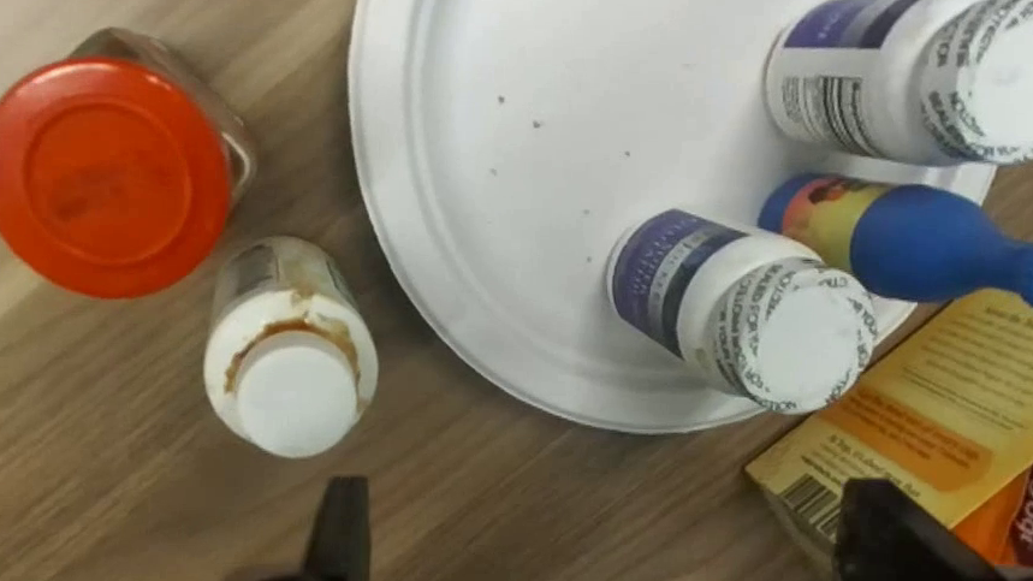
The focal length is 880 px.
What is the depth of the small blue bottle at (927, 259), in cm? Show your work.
Physical size ≈ 3.1 cm
Edges: (923, 301), (935, 188)
Apparent size = sqrt((935 - 923)^2 + (301 - 188)^2) = 114 px
Depth = focal length * physical size / apparent size = 880 * 3.1 / 114 = 23.9 cm
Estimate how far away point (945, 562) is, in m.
0.127
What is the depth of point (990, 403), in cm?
28.5
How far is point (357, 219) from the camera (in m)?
0.278
